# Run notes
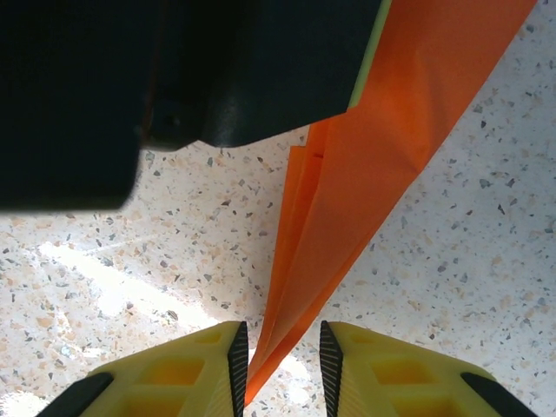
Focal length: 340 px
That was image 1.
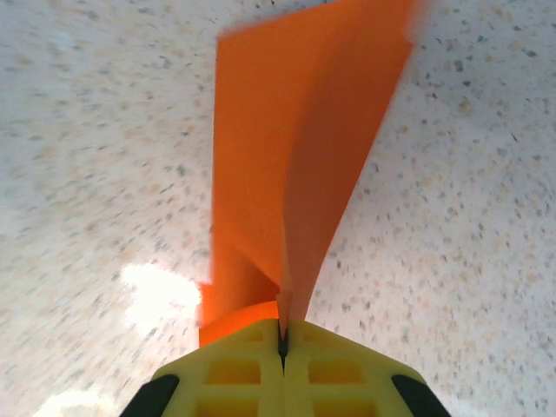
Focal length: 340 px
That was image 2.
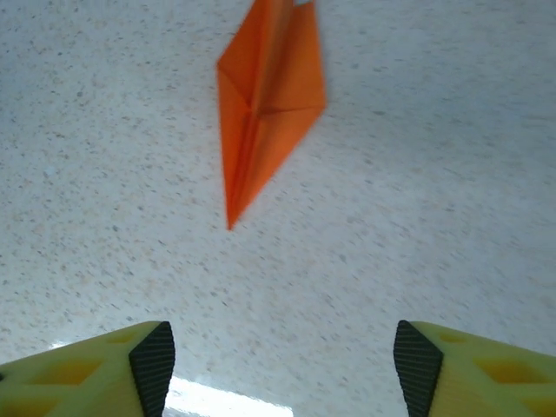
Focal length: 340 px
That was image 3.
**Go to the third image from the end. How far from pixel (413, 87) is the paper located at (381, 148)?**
0.8 inches

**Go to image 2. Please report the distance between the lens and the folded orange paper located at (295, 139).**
5.8 inches

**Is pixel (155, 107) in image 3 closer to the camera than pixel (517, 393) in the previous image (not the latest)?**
No

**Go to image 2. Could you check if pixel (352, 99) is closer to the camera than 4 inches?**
No

